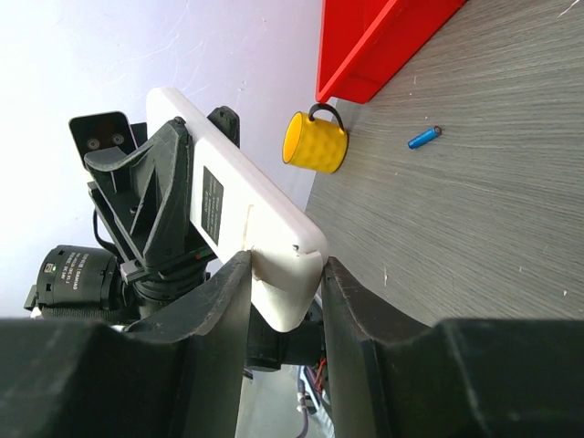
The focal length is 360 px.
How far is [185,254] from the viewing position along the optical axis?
201 millimetres

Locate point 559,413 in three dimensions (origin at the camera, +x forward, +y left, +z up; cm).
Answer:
(3.0, -2.3, -1.7)

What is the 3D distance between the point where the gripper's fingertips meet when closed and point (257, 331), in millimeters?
318

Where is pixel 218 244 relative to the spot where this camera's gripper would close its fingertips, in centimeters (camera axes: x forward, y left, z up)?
(1.6, 3.2, 0.6)

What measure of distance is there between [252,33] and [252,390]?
0.73 m

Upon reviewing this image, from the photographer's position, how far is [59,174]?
0.63 metres

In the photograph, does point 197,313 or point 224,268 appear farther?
point 224,268

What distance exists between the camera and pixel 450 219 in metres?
0.34

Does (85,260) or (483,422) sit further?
(85,260)

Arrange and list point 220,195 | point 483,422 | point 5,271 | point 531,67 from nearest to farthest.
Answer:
point 483,422
point 220,195
point 531,67
point 5,271

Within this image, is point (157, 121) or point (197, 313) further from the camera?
point (157, 121)

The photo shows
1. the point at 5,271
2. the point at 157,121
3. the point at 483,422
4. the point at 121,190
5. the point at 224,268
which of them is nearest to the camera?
the point at 483,422

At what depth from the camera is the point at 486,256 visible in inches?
11.33

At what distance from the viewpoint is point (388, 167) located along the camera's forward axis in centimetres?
45.4

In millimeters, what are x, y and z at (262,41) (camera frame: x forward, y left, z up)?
(656, 57, 327)

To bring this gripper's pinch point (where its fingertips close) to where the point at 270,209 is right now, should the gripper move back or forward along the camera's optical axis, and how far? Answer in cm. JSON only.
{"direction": "back", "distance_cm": 2.1}

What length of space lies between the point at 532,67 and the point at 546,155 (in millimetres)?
80

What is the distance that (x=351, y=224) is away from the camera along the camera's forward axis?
51.2cm

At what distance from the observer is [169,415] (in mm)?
60

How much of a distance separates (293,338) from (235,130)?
14.44 inches

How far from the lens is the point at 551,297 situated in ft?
0.77

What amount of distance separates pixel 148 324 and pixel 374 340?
46mm

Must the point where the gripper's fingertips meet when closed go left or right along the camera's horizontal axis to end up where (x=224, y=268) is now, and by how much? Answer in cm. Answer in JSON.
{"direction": "left", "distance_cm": 2.0}

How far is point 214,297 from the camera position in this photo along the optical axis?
95 millimetres

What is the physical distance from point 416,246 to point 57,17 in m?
0.65

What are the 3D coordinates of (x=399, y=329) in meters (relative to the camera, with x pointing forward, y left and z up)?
(0.072, -0.021, -0.022)

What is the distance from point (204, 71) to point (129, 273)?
1.788ft
